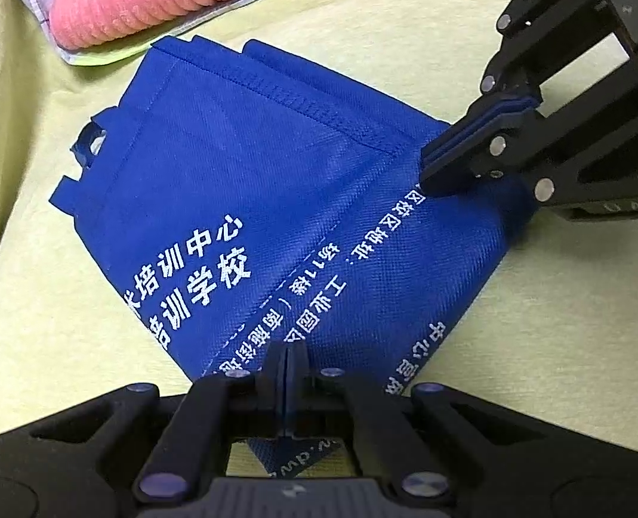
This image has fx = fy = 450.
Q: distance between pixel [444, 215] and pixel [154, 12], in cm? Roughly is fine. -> 41
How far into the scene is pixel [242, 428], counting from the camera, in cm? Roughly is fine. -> 10
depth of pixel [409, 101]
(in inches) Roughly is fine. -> 10
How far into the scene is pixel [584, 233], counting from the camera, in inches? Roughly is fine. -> 7
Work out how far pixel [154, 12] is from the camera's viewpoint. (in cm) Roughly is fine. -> 41
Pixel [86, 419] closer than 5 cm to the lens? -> no
